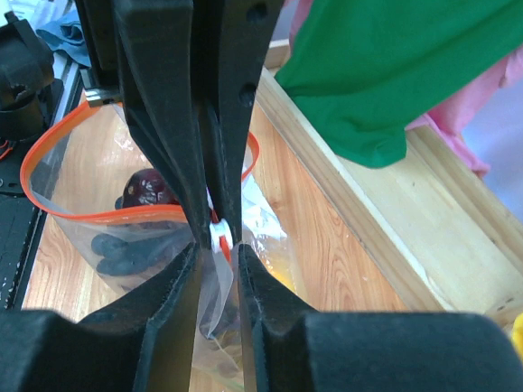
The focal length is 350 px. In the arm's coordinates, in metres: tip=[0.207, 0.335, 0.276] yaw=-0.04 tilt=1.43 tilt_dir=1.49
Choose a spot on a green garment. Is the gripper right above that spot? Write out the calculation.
Green garment: at (378, 57)
Where the gripper would land: (160, 355)
Error right in the image ≈ 0.235 m
Error up in the image ≈ 0.359 m
Image right, in the arm's axes = (cos(yaw), sin(yaw)) = (cos(-0.04), sin(-0.04)) = (0.999, -0.040)
Image up, in the arm's axes = (-sin(yaw), cos(yaw)) = (0.040, 0.999)
Move = error right * image right + error up * image up = 0.235 * (0.999, -0.040) + 0.359 * (0.040, 0.999) = (0.249, 0.349) m
Target = tip + move = (0.207, 0.335) + (0.249, 0.349) = (0.456, 0.684) m
Distance to move = sqrt(0.249^2 + 0.349^2) = 0.429 m
Lined up (within 0.02 m)? 0.429 >= 0.02, so no
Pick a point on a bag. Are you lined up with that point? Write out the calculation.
Bag: at (77, 170)
Where the gripper would land: (160, 355)
Error right in the image ≈ -0.130 m
Error up in the image ≈ 0.217 m
Image right, in the arm's axes = (cos(yaw), sin(yaw)) = (cos(-0.04), sin(-0.04)) = (0.999, -0.040)
Image up, in the arm's axes = (-sin(yaw), cos(yaw)) = (0.040, 0.999)
Move = error right * image right + error up * image up = -0.130 * (0.999, -0.040) + 0.217 * (0.040, 0.999) = (-0.121, 0.222) m
Target = tip + move = (0.207, 0.335) + (-0.121, 0.222) = (0.086, 0.557) m
Distance to move = sqrt((-0.121)^2 + 0.222^2) = 0.253 m
Lined up (within 0.02 m)? 0.253 >= 0.02, so no
